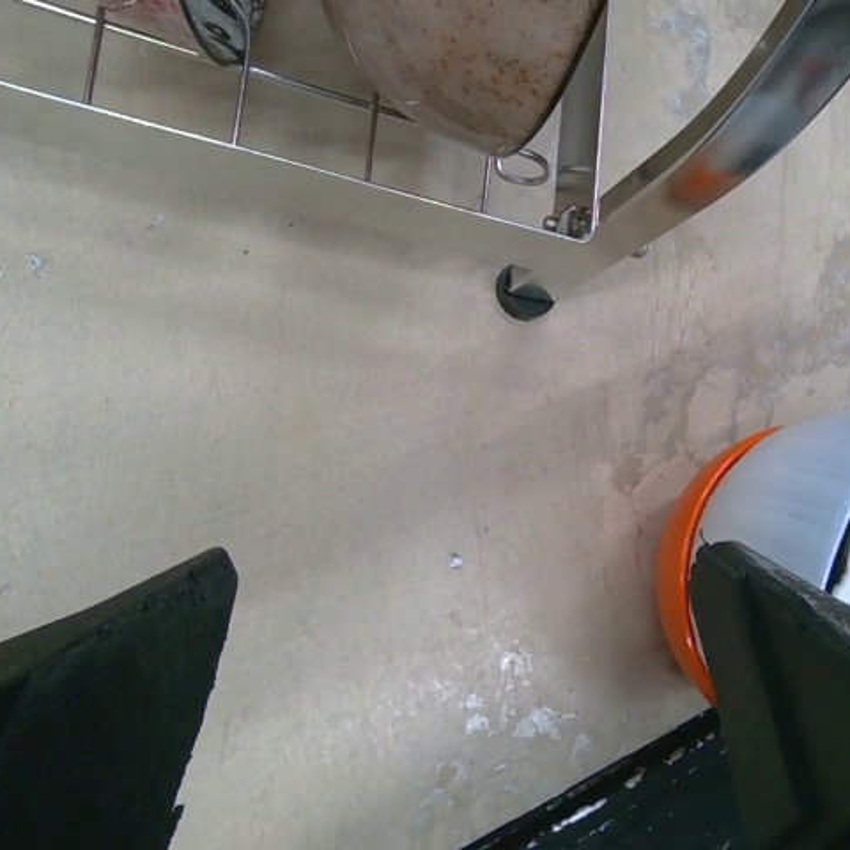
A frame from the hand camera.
- fingers to the brown bowl at pixel column 464, row 61 forward along the approach axis: 96 mm
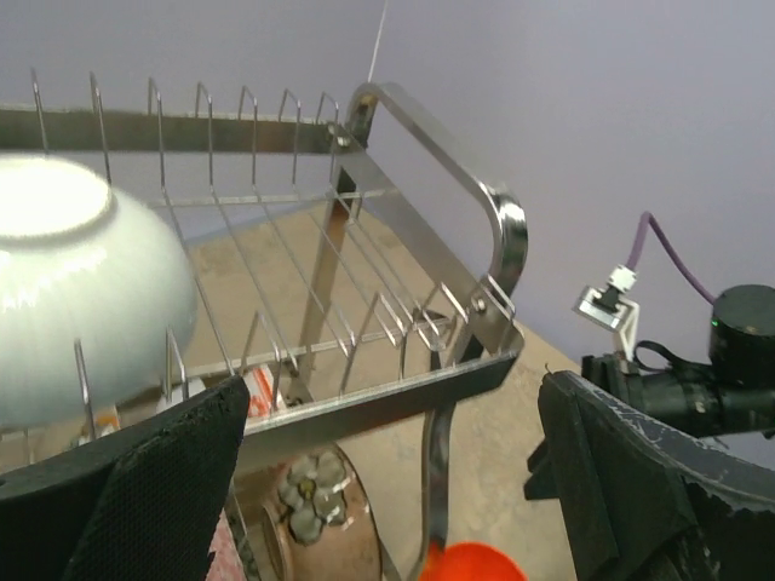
- fingers to the white bowl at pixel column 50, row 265 forward along the approach axis: 49 mm
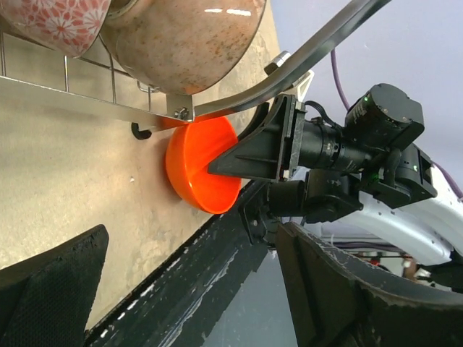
- fingers to the orange bowl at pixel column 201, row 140 forward along the approach axis: 180 mm
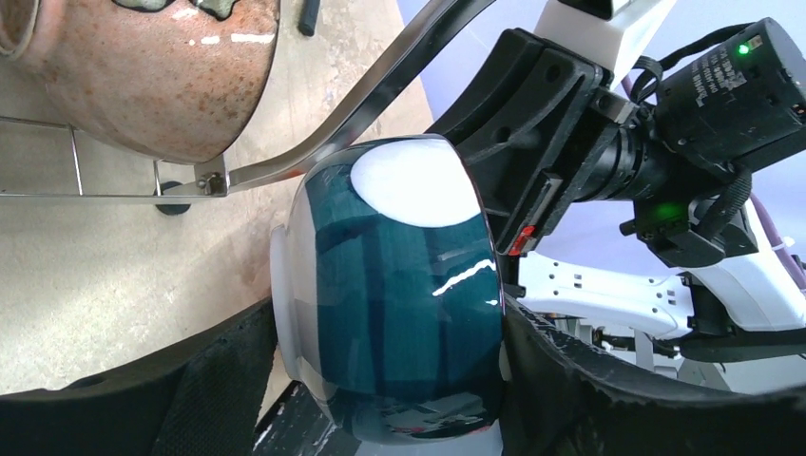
- fingers to the brown bowl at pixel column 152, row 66 forward along the approach axis: 61 mm
